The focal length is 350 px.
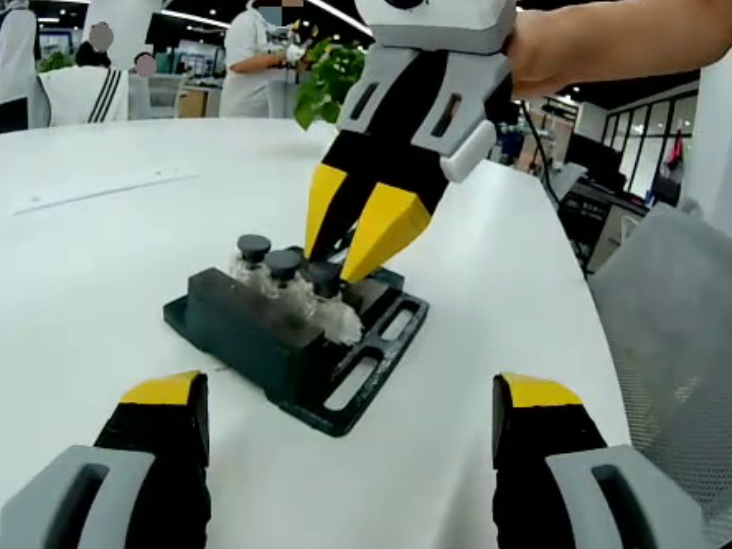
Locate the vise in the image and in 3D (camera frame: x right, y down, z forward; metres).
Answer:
[348, 360], at (-0.010, 0.052, 0.205)

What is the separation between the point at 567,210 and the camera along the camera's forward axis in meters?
2.808

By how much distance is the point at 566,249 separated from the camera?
55.5 cm

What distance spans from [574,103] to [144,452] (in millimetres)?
7707

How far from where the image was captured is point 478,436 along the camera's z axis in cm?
17.6

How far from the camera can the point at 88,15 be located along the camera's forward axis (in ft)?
9.319

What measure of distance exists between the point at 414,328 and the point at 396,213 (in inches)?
4.96

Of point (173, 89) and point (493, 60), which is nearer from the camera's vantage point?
point (493, 60)

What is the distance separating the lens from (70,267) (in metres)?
0.203

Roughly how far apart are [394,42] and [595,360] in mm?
301

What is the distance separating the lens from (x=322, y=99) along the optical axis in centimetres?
71.2

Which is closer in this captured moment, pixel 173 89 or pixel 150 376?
pixel 150 376

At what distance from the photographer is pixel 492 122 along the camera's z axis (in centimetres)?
14.0

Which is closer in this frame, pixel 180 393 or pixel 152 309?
pixel 180 393

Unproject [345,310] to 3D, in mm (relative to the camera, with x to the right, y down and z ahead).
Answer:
(-11, 19, 181)

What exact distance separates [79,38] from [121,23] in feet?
2.708

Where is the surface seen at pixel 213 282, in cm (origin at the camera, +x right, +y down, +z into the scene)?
(-8.2, 0.6, 17.5)

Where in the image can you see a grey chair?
(727, 342)

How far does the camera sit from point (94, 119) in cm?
72.9
